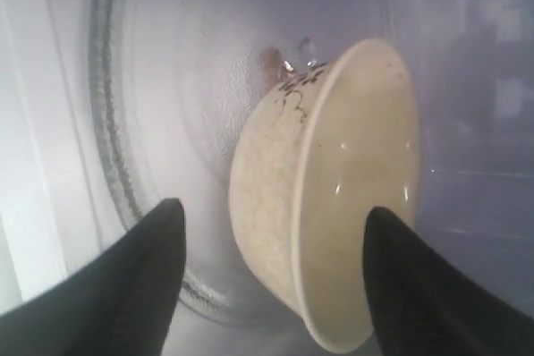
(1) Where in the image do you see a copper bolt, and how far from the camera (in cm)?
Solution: I can't answer that: there isn't a copper bolt in the photo.
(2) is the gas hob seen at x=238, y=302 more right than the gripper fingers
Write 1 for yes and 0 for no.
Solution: This photo doesn't show any gas hob.
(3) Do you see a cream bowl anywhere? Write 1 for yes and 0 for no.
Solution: 1
